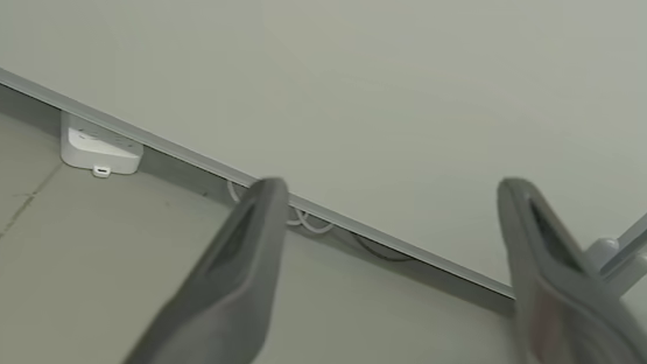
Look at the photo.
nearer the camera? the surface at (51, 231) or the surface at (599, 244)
the surface at (51, 231)
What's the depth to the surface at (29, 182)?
It's 71.7 centimeters away.
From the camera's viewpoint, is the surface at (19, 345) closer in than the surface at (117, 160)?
yes
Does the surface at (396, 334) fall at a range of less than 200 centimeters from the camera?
yes
